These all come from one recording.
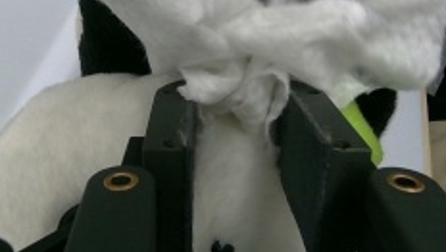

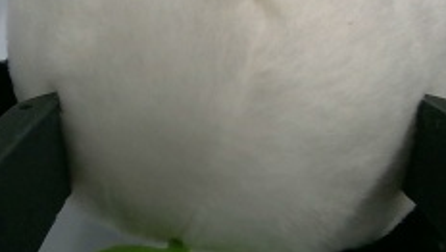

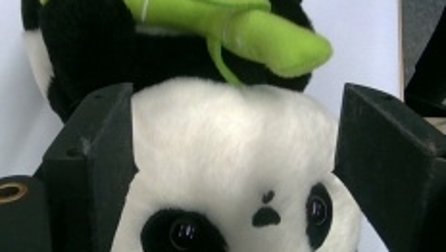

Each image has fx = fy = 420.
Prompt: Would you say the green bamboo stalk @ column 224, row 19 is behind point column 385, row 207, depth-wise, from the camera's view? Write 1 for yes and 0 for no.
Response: 1

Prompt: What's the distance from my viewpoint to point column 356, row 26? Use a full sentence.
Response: Looking through the camera, point column 356, row 26 is about 0.314 m away.

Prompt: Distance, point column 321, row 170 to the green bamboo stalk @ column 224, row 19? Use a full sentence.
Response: distance from point column 321, row 170 to the green bamboo stalk @ column 224, row 19 is roughly 0.065 m

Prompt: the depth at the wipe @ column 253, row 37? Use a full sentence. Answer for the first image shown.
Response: The distance between the lens and the wipe @ column 253, row 37 is 0.100 m.

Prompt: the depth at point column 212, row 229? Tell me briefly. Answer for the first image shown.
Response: Point column 212, row 229 sits 0.087 m from the camera.

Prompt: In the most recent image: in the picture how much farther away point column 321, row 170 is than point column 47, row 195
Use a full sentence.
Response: The depth offset of point column 321, row 170 relative to point column 47, row 195 is 0.082 m.

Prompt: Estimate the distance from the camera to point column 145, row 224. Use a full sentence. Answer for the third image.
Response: The camera sees point column 145, row 224 at a depth of 0.138 m.

